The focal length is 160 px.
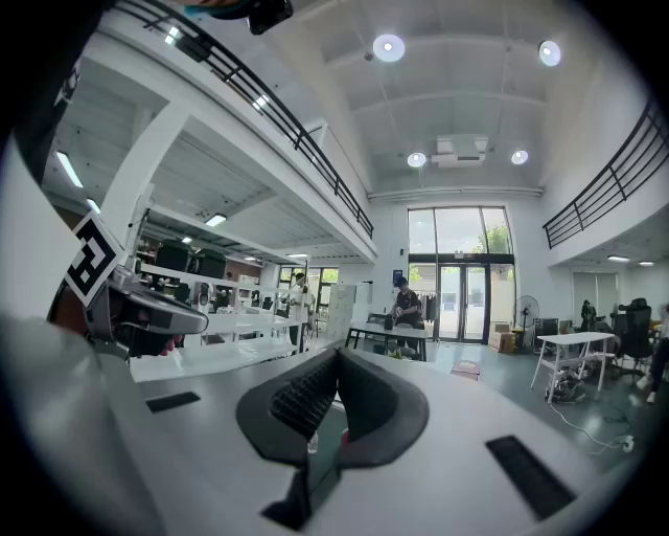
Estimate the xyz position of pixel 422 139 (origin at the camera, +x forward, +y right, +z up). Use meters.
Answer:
(3.428, 2.356, 3.644)

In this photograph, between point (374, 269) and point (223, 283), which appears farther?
point (374, 269)

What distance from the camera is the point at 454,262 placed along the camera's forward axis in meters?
4.387

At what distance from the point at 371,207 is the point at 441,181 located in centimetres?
269.1

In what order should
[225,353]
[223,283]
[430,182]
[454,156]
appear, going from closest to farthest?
1. [223,283]
2. [225,353]
3. [454,156]
4. [430,182]

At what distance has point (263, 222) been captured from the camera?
10.939 ft

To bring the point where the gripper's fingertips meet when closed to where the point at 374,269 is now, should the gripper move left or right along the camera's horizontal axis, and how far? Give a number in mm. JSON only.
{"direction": "right", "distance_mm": 1191}

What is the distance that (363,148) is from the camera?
13.438 feet

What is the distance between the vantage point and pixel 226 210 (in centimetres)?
285.3

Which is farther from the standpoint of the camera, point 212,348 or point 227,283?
point 212,348

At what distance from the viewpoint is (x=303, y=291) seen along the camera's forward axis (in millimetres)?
2228

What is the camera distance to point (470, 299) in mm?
3973

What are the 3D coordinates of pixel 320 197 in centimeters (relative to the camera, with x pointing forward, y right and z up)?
(238.6, -30.5, 113.5)

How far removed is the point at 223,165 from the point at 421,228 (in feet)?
18.474

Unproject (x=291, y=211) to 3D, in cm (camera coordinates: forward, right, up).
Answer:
(289.2, -93.7, 109.4)

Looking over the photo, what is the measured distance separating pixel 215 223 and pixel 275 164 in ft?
6.703

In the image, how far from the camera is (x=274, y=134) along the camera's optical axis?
1424mm

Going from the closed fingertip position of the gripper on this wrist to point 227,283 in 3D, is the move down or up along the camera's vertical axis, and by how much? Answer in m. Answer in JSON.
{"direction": "down", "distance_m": 0.085}

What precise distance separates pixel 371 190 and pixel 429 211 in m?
2.235

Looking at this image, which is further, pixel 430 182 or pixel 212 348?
pixel 430 182

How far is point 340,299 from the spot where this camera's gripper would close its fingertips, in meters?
5.145

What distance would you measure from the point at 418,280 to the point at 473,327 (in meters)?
2.269

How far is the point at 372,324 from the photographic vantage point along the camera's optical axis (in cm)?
263.4

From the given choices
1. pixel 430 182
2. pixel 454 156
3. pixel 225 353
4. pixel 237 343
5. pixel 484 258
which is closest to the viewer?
pixel 225 353

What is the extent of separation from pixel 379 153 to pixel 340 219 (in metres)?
3.221

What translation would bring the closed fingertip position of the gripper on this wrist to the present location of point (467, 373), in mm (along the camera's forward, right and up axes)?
(531, 722, -531)

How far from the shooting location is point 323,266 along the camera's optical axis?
20.049 feet
